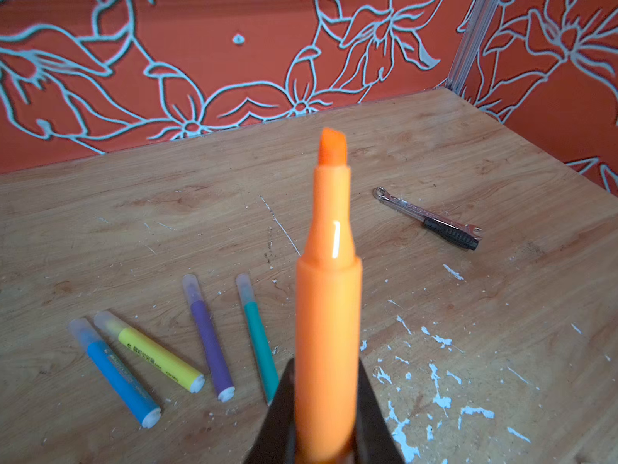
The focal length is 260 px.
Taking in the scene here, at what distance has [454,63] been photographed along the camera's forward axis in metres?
0.672

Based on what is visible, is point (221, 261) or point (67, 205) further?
point (67, 205)

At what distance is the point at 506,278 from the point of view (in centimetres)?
33.0

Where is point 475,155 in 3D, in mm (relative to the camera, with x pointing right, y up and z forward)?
(325, 139, 488)

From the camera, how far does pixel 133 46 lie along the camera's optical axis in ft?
1.323

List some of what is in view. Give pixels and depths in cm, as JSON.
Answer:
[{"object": "orange pen", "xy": [329, 306], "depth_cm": 5.4}]

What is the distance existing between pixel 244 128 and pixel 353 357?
0.530 meters

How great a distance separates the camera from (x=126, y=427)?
23.6 cm

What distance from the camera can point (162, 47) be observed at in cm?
41.8

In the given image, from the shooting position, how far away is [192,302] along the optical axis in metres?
0.292

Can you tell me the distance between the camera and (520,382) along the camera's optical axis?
25.9 centimetres

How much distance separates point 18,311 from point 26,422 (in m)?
0.115

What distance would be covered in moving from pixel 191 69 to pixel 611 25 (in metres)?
0.743

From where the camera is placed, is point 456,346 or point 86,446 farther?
point 456,346

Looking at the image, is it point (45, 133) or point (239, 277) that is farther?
point (45, 133)

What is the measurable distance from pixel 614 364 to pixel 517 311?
3.76 inches

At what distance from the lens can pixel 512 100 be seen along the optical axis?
0.600 meters

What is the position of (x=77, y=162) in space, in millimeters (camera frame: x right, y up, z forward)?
(-384, 109, 446)
